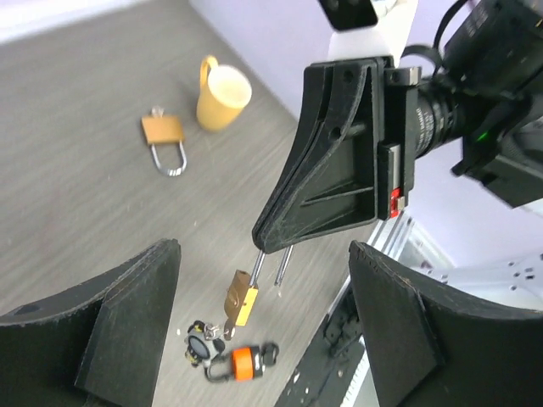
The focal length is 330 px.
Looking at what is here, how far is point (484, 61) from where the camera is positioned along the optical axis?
218 mm

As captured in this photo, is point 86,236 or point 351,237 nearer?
point 86,236

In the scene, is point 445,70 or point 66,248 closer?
point 445,70

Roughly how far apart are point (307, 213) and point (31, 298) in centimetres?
40.6

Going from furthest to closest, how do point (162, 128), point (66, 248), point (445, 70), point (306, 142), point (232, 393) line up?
1. point (162, 128)
2. point (232, 393)
3. point (66, 248)
4. point (445, 70)
5. point (306, 142)

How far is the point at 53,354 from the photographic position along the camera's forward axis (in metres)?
0.060

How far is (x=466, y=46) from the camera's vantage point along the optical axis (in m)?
0.225

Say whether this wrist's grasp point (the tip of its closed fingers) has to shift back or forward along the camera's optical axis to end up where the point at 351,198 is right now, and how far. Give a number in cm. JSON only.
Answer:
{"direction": "forward", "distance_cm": 6.8}

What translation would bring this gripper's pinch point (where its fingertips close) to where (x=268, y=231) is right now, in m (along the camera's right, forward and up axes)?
(0.001, 0.045, 0.003)

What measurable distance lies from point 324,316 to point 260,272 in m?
0.152

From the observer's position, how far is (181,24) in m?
0.721

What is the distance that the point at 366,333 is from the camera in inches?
4.87

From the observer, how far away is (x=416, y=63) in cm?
61.6

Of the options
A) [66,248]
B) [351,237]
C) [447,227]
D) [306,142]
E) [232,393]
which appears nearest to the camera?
[306,142]

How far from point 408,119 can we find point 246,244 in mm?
443

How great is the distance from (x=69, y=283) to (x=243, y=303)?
35.1cm

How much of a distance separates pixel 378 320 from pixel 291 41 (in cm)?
73.7

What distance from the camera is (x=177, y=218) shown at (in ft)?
1.815

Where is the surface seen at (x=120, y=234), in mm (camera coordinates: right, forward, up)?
(-229, 499, -44)

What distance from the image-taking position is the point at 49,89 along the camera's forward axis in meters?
0.527

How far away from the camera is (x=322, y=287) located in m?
0.647

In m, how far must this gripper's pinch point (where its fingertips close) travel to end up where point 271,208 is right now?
0.056

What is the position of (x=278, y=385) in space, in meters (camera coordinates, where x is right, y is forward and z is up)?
(0.010, 0.533, -0.290)

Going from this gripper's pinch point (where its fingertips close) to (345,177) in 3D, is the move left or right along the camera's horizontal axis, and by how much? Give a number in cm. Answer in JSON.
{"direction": "right", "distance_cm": 5.0}

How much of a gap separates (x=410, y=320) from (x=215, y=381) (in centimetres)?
48.0

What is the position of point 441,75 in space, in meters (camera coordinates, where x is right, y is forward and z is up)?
(0.123, 0.239, 0.094)

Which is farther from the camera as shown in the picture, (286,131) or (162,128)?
(286,131)
